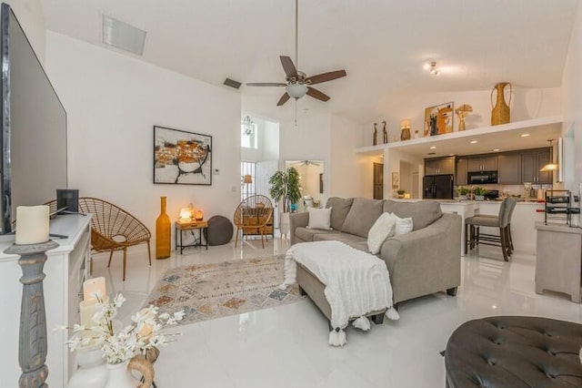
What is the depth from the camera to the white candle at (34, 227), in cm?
95.0
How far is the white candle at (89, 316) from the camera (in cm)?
110.4
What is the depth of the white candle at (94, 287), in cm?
120.8
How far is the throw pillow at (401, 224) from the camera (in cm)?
250.8
